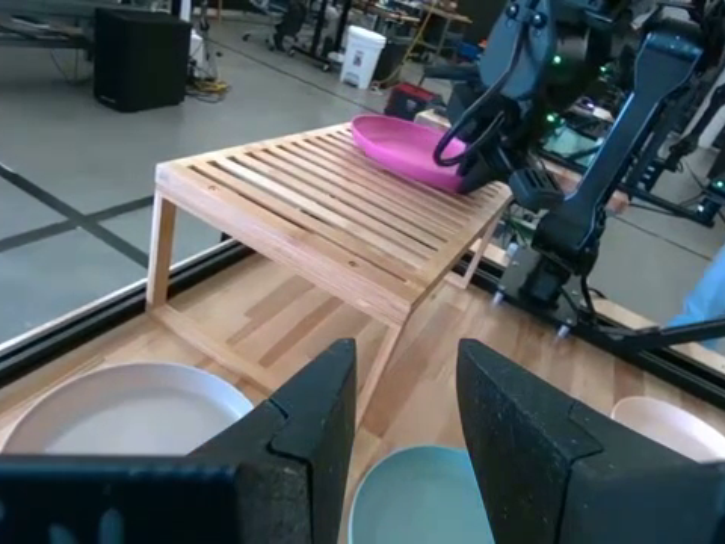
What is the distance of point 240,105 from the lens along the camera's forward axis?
4.009 meters

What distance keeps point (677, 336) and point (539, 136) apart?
0.394 meters

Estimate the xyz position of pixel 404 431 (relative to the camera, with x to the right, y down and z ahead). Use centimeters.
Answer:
(4.1, 15.7, 47.8)

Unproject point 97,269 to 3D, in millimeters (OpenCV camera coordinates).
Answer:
(-998, -8, 1846)

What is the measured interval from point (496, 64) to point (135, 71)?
3.331 metres

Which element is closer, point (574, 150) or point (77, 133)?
point (574, 150)

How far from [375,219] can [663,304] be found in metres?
3.000

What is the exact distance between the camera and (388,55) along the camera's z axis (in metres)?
4.663

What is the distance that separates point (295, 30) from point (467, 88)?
5.305 meters

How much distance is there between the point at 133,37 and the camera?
9.917 ft

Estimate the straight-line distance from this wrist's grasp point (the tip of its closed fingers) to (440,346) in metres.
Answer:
0.516

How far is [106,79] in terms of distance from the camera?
124.51 inches

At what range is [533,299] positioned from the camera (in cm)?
74.4

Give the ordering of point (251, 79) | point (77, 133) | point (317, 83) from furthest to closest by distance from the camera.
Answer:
point (317, 83) → point (251, 79) → point (77, 133)

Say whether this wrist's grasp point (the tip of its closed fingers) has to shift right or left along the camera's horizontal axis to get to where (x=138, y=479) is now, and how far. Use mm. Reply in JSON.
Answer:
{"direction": "left", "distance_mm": 28}

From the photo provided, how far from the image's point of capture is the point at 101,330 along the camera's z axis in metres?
0.469

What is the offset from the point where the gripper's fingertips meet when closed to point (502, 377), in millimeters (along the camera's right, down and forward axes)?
(13, -2, -25)

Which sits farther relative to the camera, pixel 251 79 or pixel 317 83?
pixel 317 83

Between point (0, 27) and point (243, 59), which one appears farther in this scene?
point (243, 59)

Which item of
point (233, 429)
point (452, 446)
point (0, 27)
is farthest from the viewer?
point (0, 27)

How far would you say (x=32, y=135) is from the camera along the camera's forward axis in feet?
8.518

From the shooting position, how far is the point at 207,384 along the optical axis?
440mm

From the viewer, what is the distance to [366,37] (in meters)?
4.577

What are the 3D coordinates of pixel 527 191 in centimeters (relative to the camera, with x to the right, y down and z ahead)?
(16.0, -7.8, 47.0)

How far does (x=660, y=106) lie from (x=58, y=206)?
89.78 inches

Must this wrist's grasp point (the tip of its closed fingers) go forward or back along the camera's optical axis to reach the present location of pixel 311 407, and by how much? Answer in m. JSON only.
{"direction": "back", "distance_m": 0.038}

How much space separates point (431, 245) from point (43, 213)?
2.128 metres
